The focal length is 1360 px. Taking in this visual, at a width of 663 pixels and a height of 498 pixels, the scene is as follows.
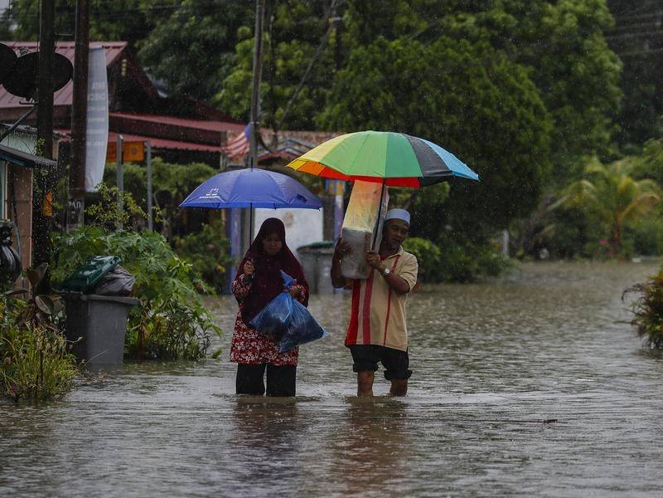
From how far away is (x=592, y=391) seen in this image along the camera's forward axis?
37.9 ft

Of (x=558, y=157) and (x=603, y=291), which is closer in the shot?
(x=603, y=291)

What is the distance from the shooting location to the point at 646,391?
11.5 metres

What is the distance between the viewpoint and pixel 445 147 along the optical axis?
108ft

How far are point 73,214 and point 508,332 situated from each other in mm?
6448

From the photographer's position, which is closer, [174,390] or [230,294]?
[174,390]

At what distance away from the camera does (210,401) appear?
1030 centimetres

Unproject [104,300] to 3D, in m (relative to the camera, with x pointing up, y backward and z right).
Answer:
(-0.48, -12.70, -2.12)

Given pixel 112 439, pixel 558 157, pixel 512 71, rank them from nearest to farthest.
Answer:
pixel 112 439, pixel 512 71, pixel 558 157

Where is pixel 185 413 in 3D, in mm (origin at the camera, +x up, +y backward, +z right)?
(-1165, -9609, -1036)

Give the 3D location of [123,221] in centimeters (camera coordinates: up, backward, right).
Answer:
(28, -1386, -212)

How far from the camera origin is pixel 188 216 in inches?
1240

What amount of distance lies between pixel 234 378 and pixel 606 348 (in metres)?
5.82

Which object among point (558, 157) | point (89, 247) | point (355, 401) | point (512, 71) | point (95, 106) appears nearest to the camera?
point (355, 401)

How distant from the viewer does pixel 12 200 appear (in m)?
14.0

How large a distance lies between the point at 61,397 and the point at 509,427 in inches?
132

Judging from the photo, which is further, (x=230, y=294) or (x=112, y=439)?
(x=230, y=294)

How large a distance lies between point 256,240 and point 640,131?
186 feet

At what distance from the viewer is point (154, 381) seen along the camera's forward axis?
11.8 metres

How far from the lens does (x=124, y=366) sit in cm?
1301

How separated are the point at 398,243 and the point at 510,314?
1289 centimetres

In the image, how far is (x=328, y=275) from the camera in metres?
28.6

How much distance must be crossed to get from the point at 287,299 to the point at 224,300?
51.3 feet
